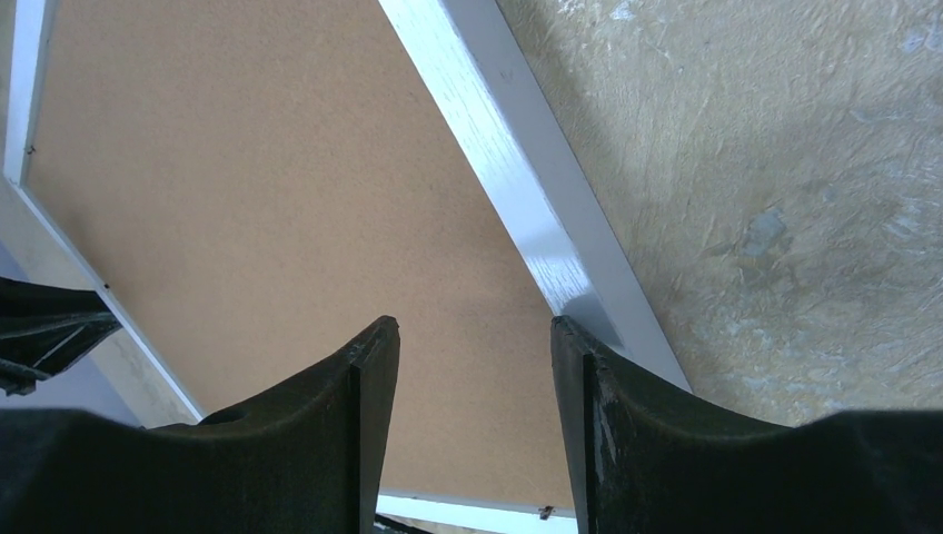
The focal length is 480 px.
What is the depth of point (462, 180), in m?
0.160
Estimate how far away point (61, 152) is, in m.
0.331
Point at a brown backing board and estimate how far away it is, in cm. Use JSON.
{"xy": [254, 183], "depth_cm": 22.1}
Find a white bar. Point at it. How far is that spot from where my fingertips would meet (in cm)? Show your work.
Where the fingertips would meet: pixel (475, 324), depth: about 15.0 cm
White bar: pixel (453, 32), depth: about 12.6 cm
Ahead = object depth - fingertip depth = 12.6 - 15.0 = -2.4 cm
Right of the fingertips: about -0.6 cm
Down from the fingertips: about -7.8 cm
Distance = sqrt(ahead^2 + right^2 + down^2) = sqrt((-2.4)^2 + (-0.6)^2 + (-7.8)^2) = 8.2 cm
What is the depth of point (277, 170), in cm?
20.7
